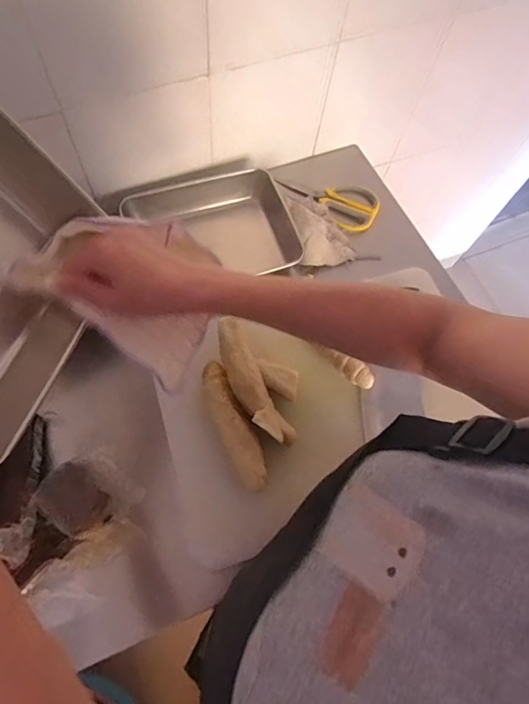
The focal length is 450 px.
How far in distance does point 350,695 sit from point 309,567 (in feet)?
0.200

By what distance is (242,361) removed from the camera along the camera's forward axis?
0.579m

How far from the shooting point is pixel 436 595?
0.190 m

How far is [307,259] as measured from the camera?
2.365 ft

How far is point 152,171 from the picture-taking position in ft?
2.259

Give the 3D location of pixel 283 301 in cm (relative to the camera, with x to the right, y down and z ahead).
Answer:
(1.4, -4.3, 37.0)

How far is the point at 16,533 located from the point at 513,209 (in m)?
1.902

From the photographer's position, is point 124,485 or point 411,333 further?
point 124,485

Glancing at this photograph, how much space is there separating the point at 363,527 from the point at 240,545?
14.40 inches

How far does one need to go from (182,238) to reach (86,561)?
0.360 metres

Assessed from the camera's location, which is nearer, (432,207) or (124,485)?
(124,485)

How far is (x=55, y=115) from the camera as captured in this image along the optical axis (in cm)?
53.9

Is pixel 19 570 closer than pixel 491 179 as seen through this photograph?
Yes

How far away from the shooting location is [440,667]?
0.559 feet

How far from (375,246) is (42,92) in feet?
1.751

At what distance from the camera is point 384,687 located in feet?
0.581

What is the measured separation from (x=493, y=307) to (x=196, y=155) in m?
1.410

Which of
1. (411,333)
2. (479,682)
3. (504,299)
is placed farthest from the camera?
(504,299)

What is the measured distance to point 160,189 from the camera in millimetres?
704

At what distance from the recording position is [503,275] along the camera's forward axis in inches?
66.38

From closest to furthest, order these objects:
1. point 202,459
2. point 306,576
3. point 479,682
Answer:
1. point 479,682
2. point 306,576
3. point 202,459

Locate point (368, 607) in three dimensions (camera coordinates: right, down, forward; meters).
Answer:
(0.044, 0.108, 0.205)

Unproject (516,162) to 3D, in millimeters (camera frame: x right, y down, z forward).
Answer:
(674, -517, 1226)
